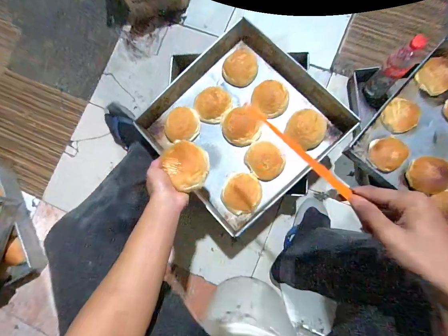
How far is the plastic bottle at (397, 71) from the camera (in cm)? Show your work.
Opposite edges: (423, 34), (367, 102)
True span ~ 25.3 cm
Apparent span = sqrt((423 - 367)**2 + (102 - 34)**2) = 88 px
Focal length ~ 240 px
Depth = focal length * true span / apparent span = 240 * 25.3 / 88 = 69.0 cm
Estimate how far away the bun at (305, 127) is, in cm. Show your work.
Opposite edges: (292, 115), (322, 140)
True span ~ 10.4 cm
Apparent span = sqrt((322 - 292)**2 + (140 - 115)**2) = 39 px
Depth = focal length * true span / apparent span = 240 * 10.4 / 39 = 64.0 cm
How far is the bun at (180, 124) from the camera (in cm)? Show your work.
Opposite edges: (182, 106), (182, 140)
True span ~ 9.3 cm
Apparent span = 140 - 106 = 34 px
Depth = focal length * true span / apparent span = 240 * 9.3 / 34 = 65.6 cm
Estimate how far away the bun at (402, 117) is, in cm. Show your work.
Opposite edges: (380, 116), (420, 116)
True span ~ 11.7 cm
Apparent span = 420 - 380 = 40 px
Depth = focal length * true span / apparent span = 240 * 11.7 / 40 = 70.2 cm
